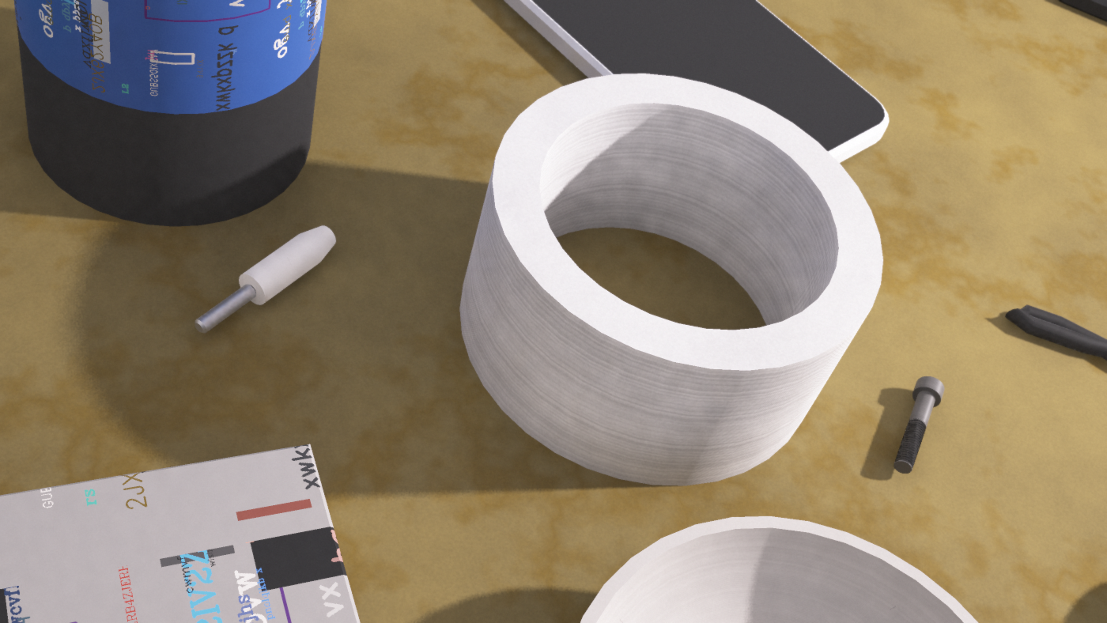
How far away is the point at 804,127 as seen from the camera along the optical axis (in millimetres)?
425

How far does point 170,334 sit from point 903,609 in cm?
18.6

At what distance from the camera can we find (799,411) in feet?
1.101

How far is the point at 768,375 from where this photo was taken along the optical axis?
0.306m

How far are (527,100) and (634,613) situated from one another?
18.3 cm

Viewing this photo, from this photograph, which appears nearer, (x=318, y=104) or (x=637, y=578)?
(x=637, y=578)

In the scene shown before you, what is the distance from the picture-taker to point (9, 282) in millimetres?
332

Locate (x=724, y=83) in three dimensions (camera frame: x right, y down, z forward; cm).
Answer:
(5.5, -7.3, 43.1)

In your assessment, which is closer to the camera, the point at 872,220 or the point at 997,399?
the point at 872,220

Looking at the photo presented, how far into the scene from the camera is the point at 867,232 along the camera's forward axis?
34.0cm

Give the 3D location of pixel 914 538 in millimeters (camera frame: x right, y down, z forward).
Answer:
(91, 58, 342)

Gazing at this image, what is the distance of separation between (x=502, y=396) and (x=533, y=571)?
0.047 m

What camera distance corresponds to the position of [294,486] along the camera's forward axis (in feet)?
0.926

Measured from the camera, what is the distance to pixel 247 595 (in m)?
0.264

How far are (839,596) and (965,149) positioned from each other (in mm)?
198

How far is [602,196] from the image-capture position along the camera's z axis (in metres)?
0.378

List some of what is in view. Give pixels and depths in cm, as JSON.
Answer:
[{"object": "plug", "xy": [273, 274], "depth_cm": 34.1}]

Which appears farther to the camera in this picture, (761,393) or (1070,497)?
(1070,497)
